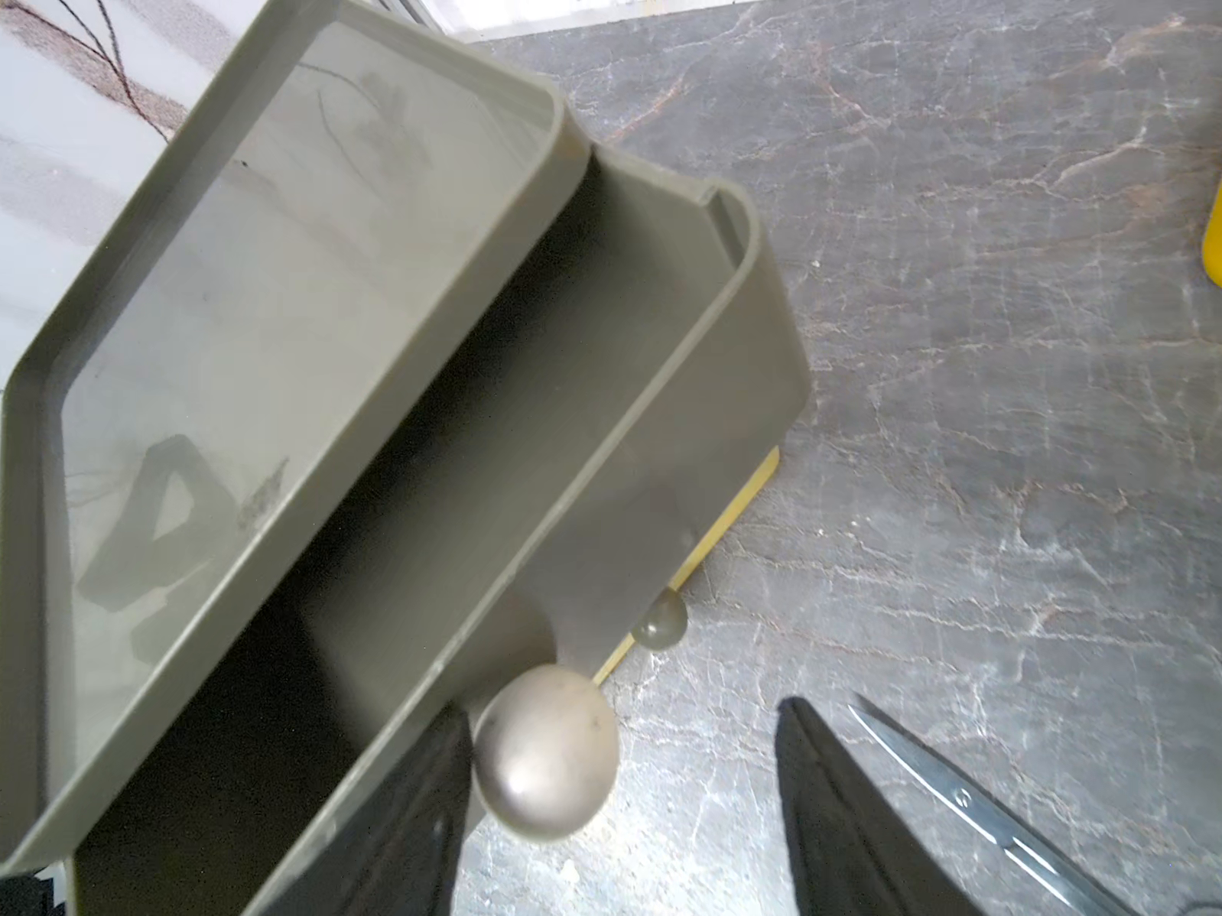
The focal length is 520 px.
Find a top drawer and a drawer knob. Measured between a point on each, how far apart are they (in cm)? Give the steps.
Top drawer: pixel (749, 396), depth ≈ 10.1 cm
Drawer knob: pixel (547, 748), depth ≈ 8.6 cm
Difference across the image ≈ 6.7 cm
Depth difference = 10.1 − 8.6 = 1.5 cm
Straight-line distance = √(difference across the image² + depth difference²) = √(6.7² + 1.5²) = 6.9 cm
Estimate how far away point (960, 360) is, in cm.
25.1
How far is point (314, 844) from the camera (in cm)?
8.8
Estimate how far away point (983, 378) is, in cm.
24.5
